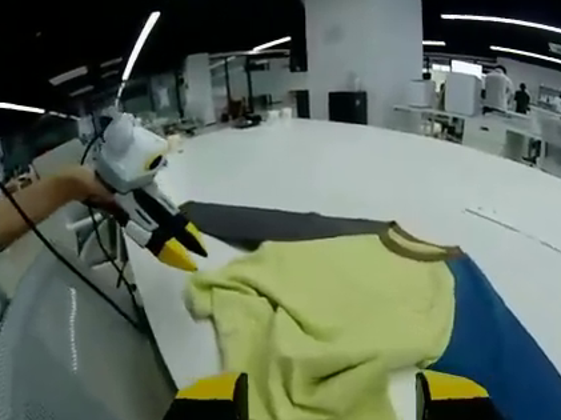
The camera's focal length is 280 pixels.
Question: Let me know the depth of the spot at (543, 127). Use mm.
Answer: 1121 millimeters

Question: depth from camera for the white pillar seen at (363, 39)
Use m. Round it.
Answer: 2.54 meters

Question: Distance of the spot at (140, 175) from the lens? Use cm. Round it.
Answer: 30 centimeters

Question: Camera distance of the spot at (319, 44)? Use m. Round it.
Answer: 2.97 meters

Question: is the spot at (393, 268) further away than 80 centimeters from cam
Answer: No

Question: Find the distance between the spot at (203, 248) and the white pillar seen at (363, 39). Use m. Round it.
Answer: 3.04 meters

